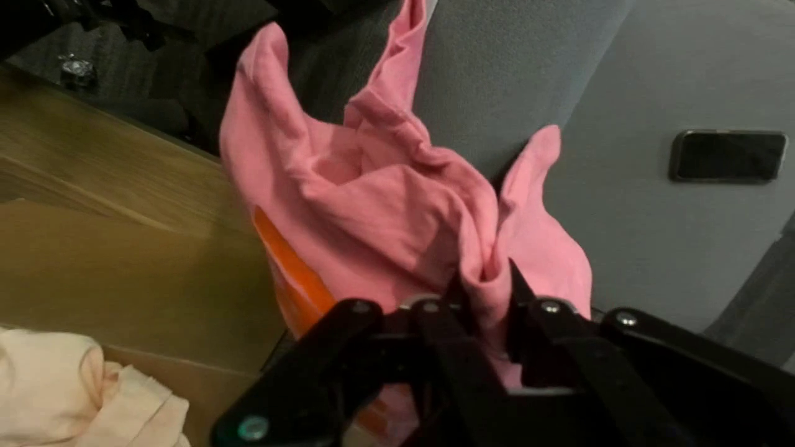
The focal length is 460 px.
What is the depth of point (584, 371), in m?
0.093
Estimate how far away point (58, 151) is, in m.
0.585
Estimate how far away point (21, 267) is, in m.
0.437
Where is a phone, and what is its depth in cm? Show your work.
Position in the image: (716, 156)
Edges: (728, 182), (729, 130)
Span in the image = sqrt((729 - 728)^2 + (182 - 130)^2) = 52 px
True span: about 7.7 cm
Depth = focal length * true span / span in the image = 460 * 7.7 / 52 = 68.1 cm
